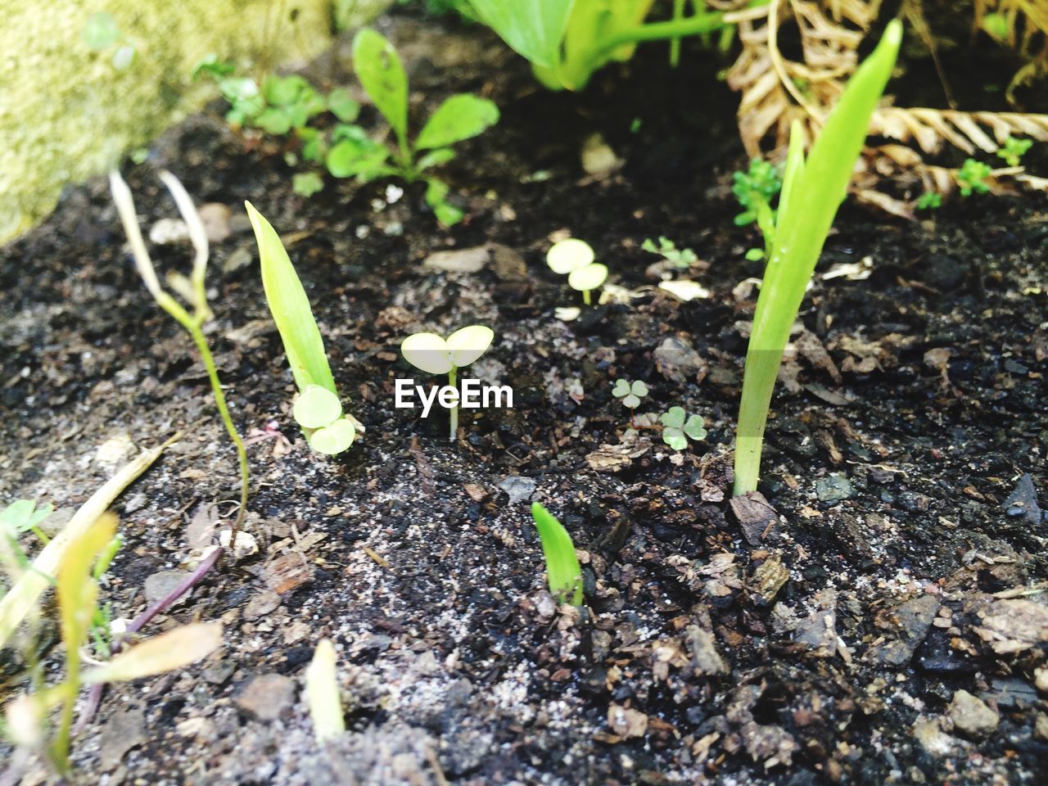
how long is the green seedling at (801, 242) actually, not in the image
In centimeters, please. Roughly 9cm at its longest.
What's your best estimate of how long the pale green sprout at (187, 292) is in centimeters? Maybe 7cm.
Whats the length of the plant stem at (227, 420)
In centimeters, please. I'd put the plant stem at (227, 420) at 5cm.
